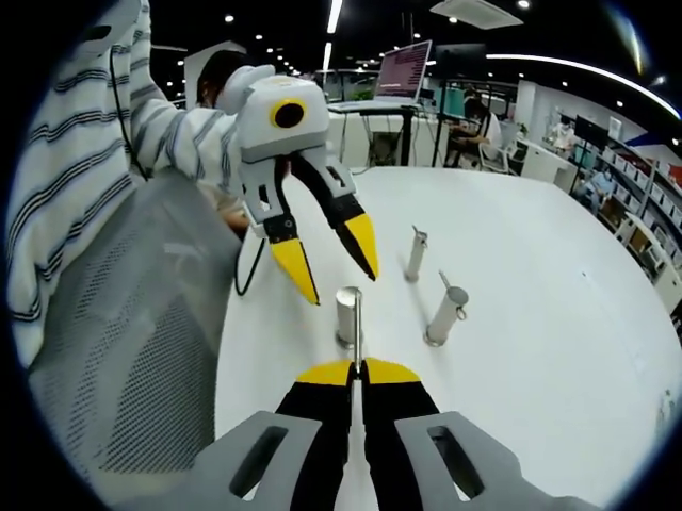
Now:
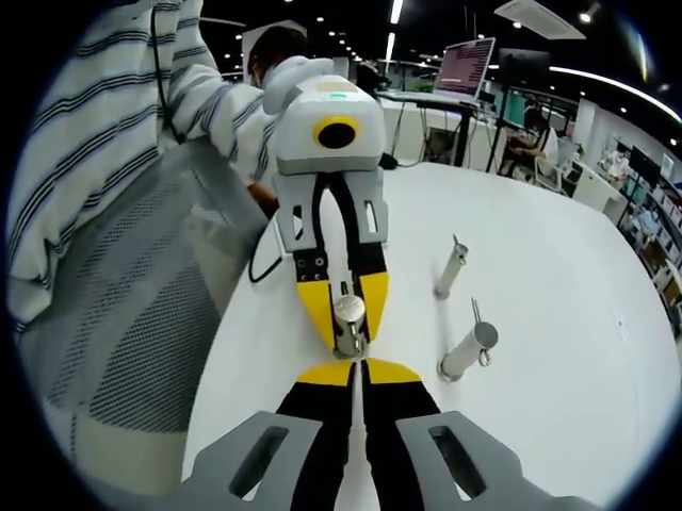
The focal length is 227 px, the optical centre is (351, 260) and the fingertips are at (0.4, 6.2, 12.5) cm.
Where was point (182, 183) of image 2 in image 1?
[158, 216]
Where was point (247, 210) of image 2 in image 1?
[221, 233]
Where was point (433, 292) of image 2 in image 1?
[404, 278]
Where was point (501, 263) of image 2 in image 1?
[459, 242]
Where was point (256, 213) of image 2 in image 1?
[229, 236]
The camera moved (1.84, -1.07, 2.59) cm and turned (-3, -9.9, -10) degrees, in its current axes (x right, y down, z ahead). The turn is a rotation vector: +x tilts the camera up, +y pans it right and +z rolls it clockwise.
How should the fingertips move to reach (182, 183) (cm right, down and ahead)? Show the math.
In image 1: (158, 216)
Lens distortion: too large to triangulate
Depth ~ 19.7 cm
Right of the camera ~ -19.5 cm
Down from the camera ~ -8.9 cm
From the fingertips = (right, down, depth) - fingertips = (-19.5, -8.9, 19.7) - (0.4, 6.2, 12.5) = (-19.9, -15.1, 7.2) cm
Between the fingers? no
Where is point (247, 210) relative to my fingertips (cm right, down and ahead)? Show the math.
In image 1: (221, 233)
Lens distortion: too large to triangulate
Depth ~ 28.5 cm
Right of the camera ~ -14.3 cm
Down from the camera ~ -7.0 cm
From the fingertips = (right, down, depth) - fingertips = (-14.3, -7.0, 28.5) - (0.4, 6.2, 12.5) = (-14.7, -13.2, 16.0) cm
Between the fingers? no
